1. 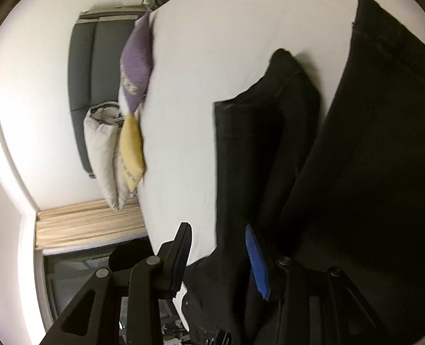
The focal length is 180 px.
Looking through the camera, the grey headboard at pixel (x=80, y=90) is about 1.26m away.
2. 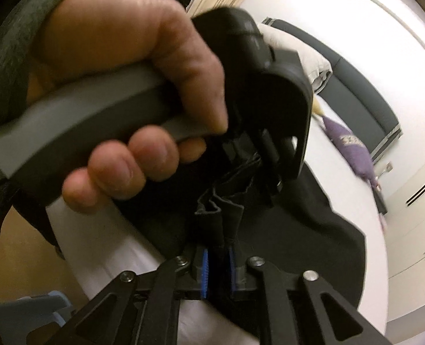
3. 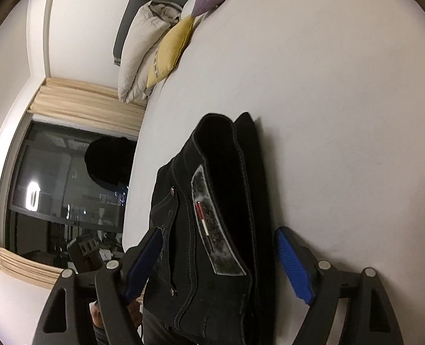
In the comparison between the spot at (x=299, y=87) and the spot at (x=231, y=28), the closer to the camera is the spot at (x=299, y=87).
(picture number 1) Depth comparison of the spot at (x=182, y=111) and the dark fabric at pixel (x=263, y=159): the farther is the spot at (x=182, y=111).
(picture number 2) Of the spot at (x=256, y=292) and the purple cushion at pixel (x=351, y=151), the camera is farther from the purple cushion at pixel (x=351, y=151).
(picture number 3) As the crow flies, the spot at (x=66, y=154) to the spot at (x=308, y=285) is 2.83m.
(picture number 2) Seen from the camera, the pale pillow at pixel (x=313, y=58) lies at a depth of 1.11m.
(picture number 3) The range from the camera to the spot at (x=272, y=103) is 0.15m.
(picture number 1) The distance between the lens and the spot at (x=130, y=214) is 2.29m.
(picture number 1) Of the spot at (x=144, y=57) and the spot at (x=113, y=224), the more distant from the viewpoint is the spot at (x=113, y=224).
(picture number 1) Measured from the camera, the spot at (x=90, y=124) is 1.22m away.
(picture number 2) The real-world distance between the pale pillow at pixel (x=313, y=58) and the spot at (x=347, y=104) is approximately 0.67m.
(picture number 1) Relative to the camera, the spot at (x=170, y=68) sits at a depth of 0.40m.
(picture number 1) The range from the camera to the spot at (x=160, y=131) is 0.54m.
